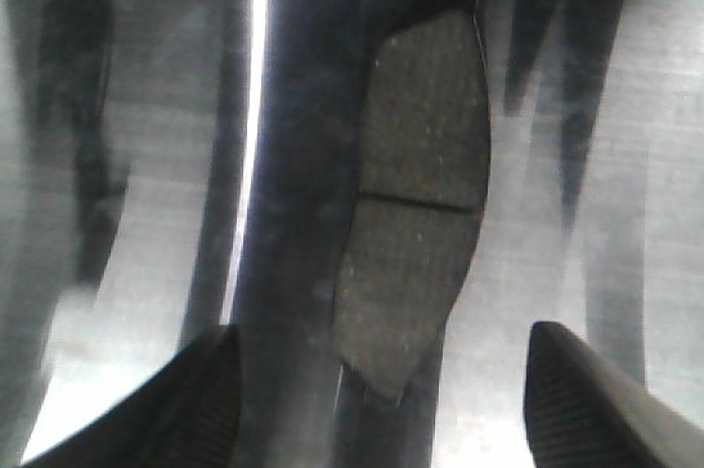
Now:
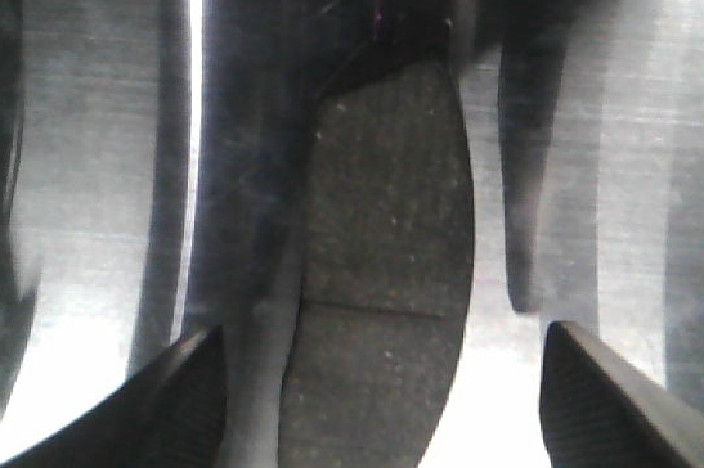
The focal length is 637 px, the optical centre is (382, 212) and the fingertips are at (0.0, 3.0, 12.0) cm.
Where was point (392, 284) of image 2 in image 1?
[425, 180]
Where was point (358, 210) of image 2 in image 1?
[402, 120]
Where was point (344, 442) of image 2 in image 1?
[382, 310]
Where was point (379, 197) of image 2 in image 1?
[418, 111]
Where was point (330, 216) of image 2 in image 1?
[381, 125]
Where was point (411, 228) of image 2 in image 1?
[440, 136]
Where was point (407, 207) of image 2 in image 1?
[438, 119]
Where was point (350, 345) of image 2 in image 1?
[391, 228]
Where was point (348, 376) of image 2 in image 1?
[388, 254]
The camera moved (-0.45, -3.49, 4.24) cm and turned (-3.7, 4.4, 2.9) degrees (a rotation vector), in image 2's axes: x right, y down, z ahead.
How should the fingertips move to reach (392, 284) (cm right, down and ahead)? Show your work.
Same point in image 1: (425, 180)
Lens distortion: small
With the camera's turn undone = (425, 180) rotated by (3.7, -4.4, -2.9) degrees = (373, 138)
Parallax in y = 138 - 284 = -146 px
Pixels from centre = 138 - 212 = -74 px
Depth = (focal length * move down - pixels from centre * move ahead) / parallax = (637 * (-3.49) - (-74) * 4.24) / (-146) = (-2223.13 - (-313.76)) / (-146) = -1909.37 / (-146) = 13.1 cm
Right of the camera = (x - centre x) * depth / focal length = (392 - 382) * 13.1 / 637 = 0.2 cm
Down from the camera = (y - centre y) * depth / focal length = (284 - 212) * 13.1 / 637 = 1.5 cm
Offset = (right, down, depth) - fingertips = (0.2, 1.5, 13.1) - (0.0, 3.0, 12.0) = (0.2, -1.5, 1.1) cm
If I closed now, would that point be between the fingertips? no
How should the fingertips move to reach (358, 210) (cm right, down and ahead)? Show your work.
Same point in image 1: (402, 120)
Lens distortion: small
With the camera's turn undone = (402, 120) rotated by (3.7, -4.4, -2.9) degrees = (347, 78)
Parallax in y = 78 - 210 = -132 px
Pixels from centre = 78 - 212 = -134 px
Depth = (focal length * move down - pixels from centre * move ahead) / parallax = (637 * (-3.49) - (-134) * 4.24) / (-132) = (-2223.13 - (-568.16)) / (-132) = -1654.97 / (-132) = 12.5 cm
Right of the camera = (x - centre x) * depth / focal length = (358 - 382) * 12.5 / 637 = -0.5 cm
Down from the camera = (y - centre y) * depth / focal length = (210 - 212) * 12.5 / 637 = 0.0 cm
Offset = (right, down, depth) - fingertips = (-0.5, 0.0, 12.5) - (0.0, 3.0, 12.0) = (-0.5, -3.0, 0.5) cm
If I closed now, would that point be between the fingertips? no
